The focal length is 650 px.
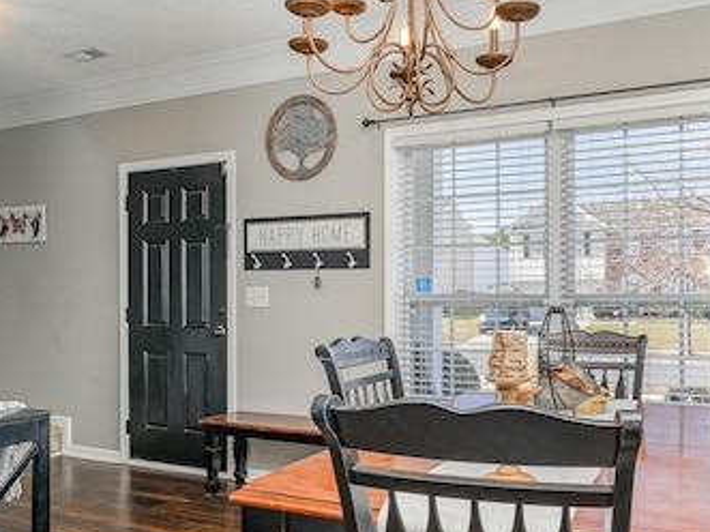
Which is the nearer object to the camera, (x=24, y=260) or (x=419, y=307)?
(x=419, y=307)

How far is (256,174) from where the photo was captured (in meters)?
4.39

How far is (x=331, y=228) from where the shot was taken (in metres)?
4.02

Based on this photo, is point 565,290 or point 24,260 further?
point 24,260

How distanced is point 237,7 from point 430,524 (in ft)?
10.9

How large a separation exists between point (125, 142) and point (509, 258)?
9.94 ft

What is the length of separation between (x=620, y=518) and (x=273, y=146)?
3.73 meters

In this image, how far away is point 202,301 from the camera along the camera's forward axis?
4.61m

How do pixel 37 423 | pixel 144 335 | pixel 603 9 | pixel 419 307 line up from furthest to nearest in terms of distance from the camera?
pixel 144 335, pixel 419 307, pixel 603 9, pixel 37 423

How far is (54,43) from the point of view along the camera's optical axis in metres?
4.36

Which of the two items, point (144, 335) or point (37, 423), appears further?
point (144, 335)

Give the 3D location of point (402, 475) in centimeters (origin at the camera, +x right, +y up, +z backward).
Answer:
(7, -31, -96)

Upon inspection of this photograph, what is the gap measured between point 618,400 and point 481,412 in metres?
1.67

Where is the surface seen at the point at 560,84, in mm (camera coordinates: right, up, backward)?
(1060, 923, -3281)

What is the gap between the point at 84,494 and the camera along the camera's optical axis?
13.5 feet

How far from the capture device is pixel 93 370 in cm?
510

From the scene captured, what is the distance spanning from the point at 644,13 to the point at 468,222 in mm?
1344

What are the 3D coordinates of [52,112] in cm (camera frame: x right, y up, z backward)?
(-225, 115, -540)

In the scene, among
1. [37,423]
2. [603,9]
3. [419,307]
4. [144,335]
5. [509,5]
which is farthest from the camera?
[144,335]

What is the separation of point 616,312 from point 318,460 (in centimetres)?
204

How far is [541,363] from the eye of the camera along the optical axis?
223 cm

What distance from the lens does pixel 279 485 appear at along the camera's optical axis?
1450mm

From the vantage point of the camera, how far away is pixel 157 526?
3.47m
